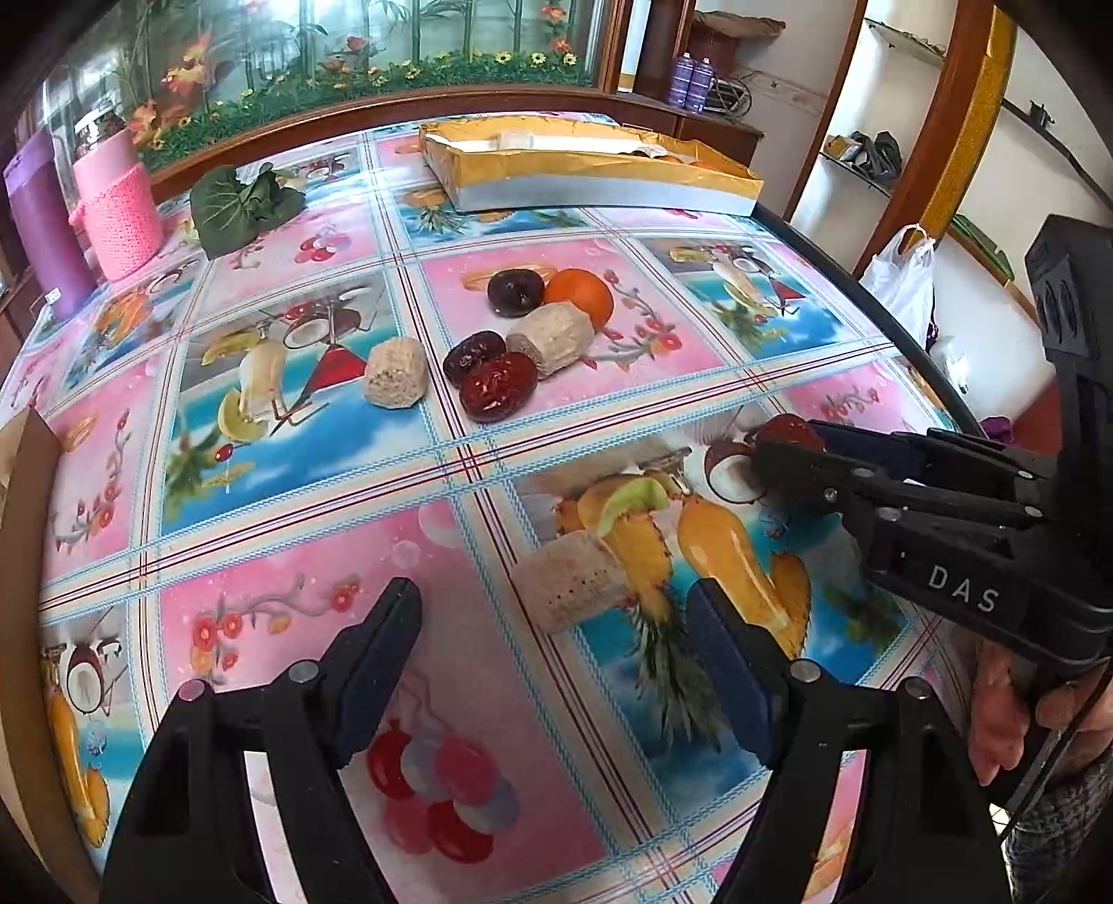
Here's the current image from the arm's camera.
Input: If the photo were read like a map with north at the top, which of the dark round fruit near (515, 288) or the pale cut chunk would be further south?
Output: the pale cut chunk
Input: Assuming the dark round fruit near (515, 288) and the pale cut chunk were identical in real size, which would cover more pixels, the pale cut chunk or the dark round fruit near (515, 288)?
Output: the pale cut chunk
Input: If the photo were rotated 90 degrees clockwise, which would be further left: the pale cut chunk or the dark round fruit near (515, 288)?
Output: the pale cut chunk
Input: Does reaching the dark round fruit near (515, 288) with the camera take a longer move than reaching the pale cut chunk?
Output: yes
